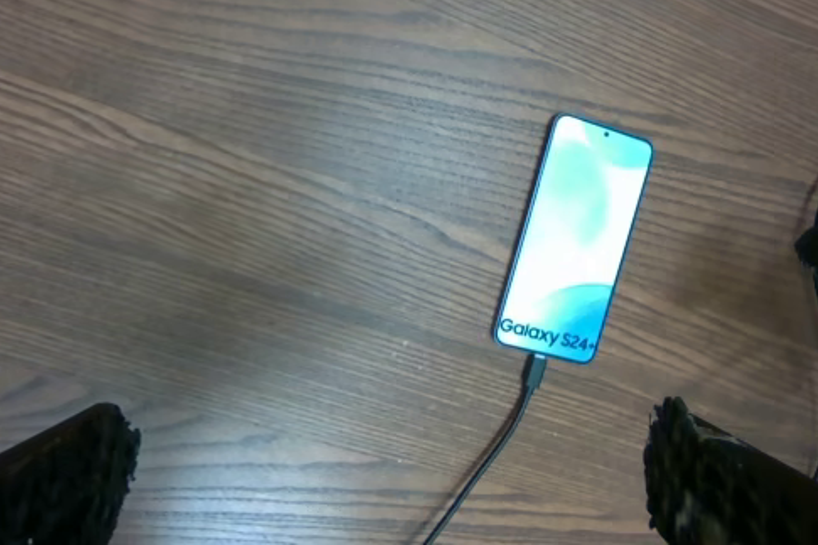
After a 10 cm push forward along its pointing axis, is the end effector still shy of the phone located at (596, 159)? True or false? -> true
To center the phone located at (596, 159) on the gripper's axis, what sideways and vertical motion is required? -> The gripper should go 13 cm to the right and 4 cm down.
